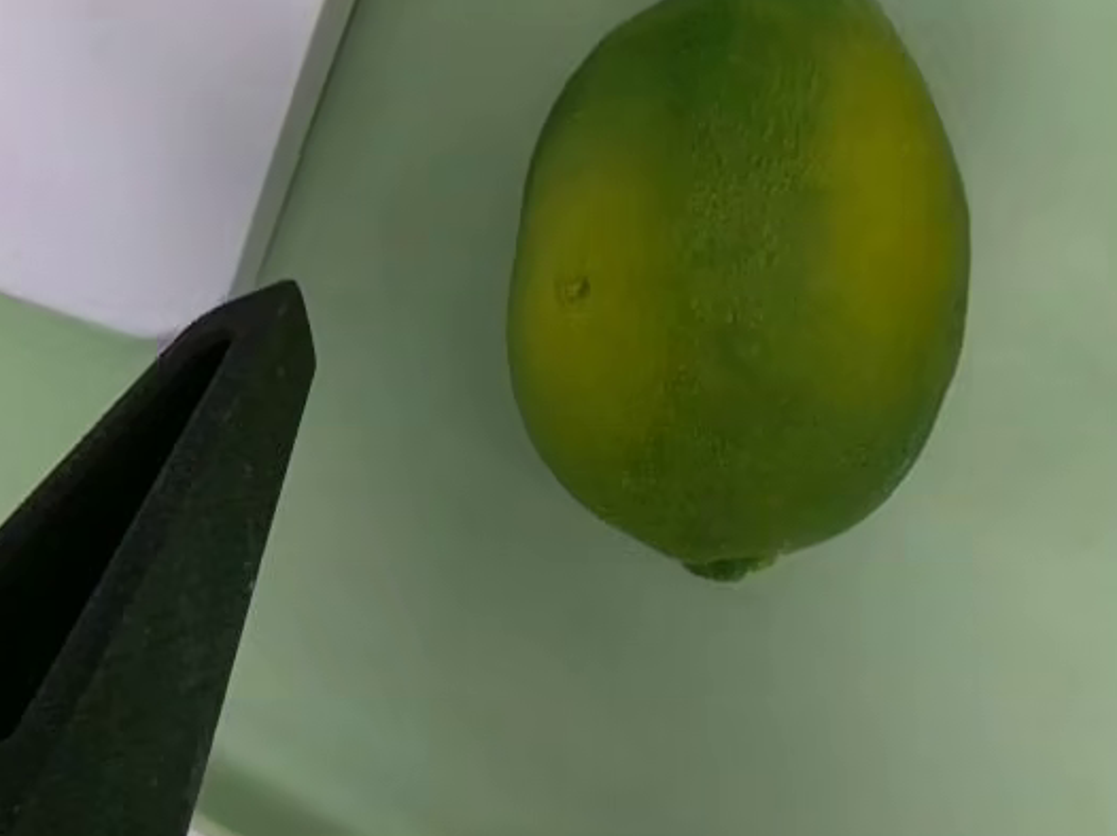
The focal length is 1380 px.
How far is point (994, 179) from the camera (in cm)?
23.0
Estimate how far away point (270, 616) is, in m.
0.227
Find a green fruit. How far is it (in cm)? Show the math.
Position in the image: (740, 272)
Edge pixels: (519, 233), (967, 297)
Size in pixels = sqrt((967 - 519)**2 + (297 - 233)**2) = 453 px
Real size ~ 5.9 cm
Depth = focal length * real size / size in pixels = 1380 * 5.9 / 453 = 18.0 cm
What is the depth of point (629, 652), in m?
0.230
